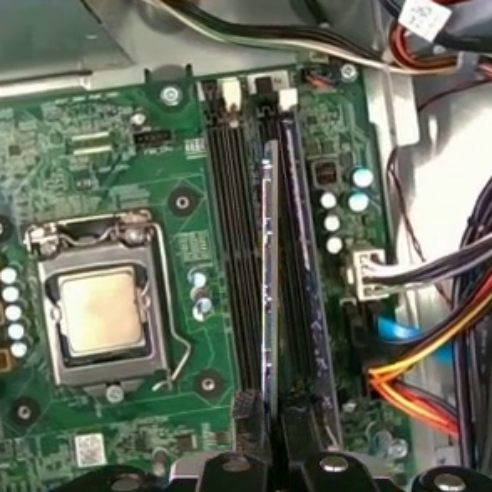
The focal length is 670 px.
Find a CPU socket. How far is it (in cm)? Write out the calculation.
Position in the image: (102, 266)
Edge pixels: (90, 217), (119, 384)
Size in the image = √((119 - 90)² + (384 - 217)²) = 169 px
Physical size ≈ 6.8 cm
Distance from the camera = focal length · physical size / size in the image = 670 · 6.8 / 169 = 27.0 cm
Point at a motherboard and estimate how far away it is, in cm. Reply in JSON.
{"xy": [24, 308], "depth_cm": 26.6}
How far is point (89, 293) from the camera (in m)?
0.26
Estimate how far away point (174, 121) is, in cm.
27.0
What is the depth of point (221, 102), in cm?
26.2
